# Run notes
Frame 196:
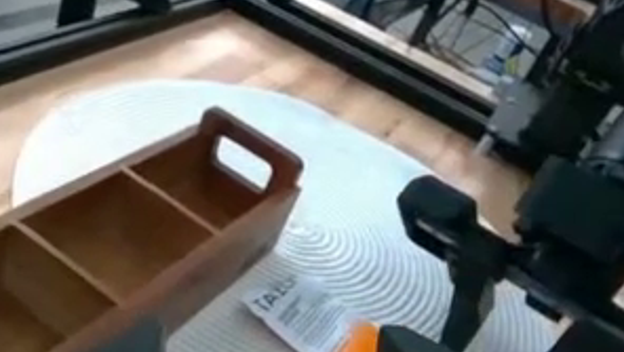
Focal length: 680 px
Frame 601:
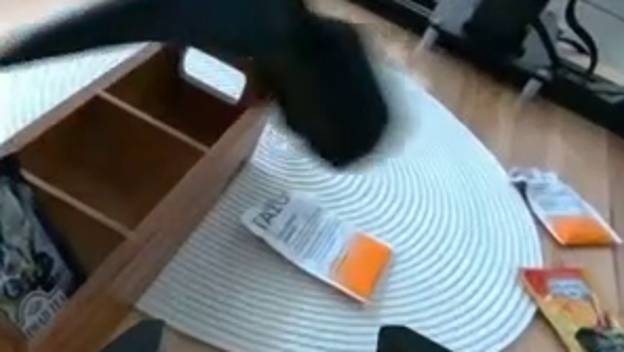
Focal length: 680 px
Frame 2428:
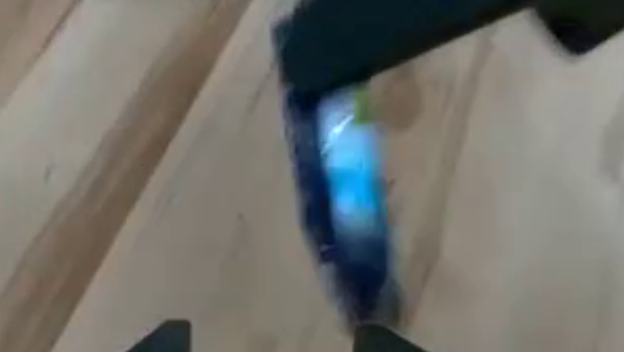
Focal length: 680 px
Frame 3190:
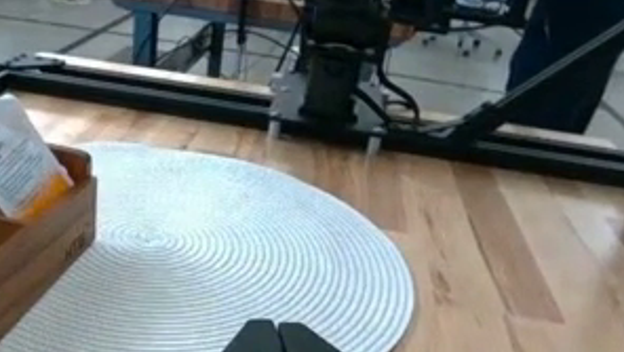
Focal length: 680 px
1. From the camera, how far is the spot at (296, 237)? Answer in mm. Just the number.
526
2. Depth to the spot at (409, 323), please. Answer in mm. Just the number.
441
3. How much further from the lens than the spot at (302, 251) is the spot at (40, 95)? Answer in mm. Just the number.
268
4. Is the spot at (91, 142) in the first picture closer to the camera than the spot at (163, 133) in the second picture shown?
No
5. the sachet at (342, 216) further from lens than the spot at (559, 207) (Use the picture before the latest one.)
No
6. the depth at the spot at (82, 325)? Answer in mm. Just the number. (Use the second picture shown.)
246
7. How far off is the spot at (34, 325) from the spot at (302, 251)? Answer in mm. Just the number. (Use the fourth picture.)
205
